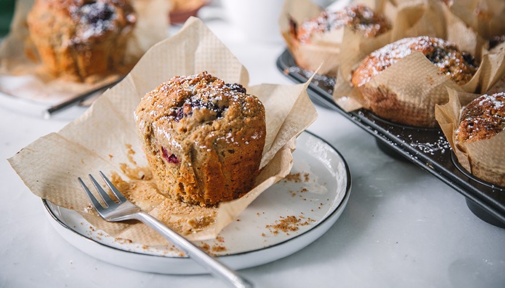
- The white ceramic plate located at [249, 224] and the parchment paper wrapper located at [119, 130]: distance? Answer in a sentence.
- The parchment paper wrapper located at [119, 130] lies at a distance from the white ceramic plate located at [249, 224] of about 11.9 centimeters.
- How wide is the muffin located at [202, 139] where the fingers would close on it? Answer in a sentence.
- To fit around the muffin located at [202, 139], the fingers should spread 7.2 centimeters.
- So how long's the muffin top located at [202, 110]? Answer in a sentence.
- Along its longest axis, the muffin top located at [202, 110] measures 7.0 centimeters.
